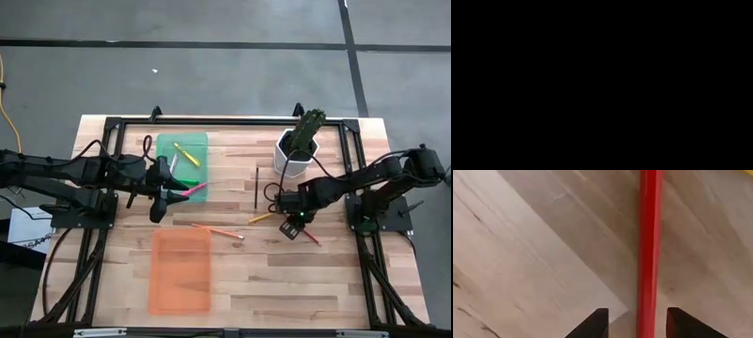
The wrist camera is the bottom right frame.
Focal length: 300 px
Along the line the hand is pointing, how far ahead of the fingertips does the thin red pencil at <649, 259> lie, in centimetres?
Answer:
Approximately 1.2 cm.
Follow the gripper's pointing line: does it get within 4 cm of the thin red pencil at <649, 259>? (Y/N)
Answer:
Y
